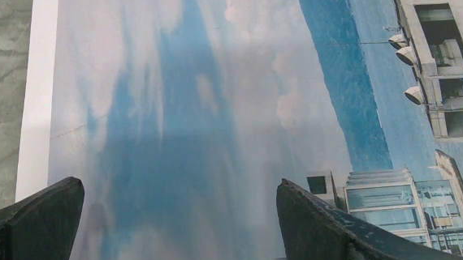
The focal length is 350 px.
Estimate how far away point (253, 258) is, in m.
0.16
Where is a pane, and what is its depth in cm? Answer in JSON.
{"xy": [383, 197], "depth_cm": 17.6}
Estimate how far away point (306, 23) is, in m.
0.21
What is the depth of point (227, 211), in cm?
17.0
